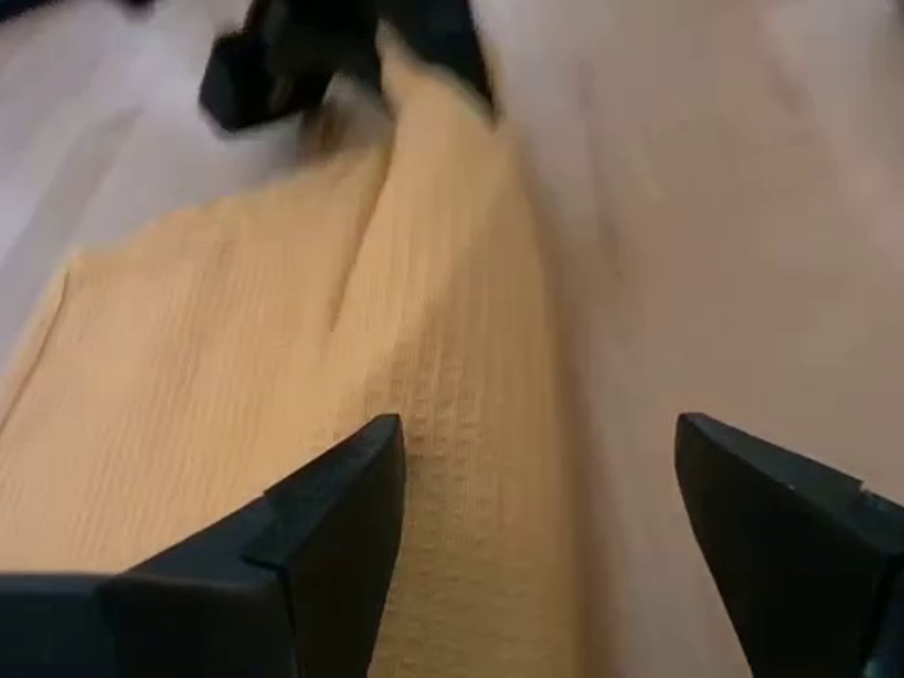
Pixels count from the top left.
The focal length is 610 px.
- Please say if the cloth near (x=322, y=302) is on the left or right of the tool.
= left
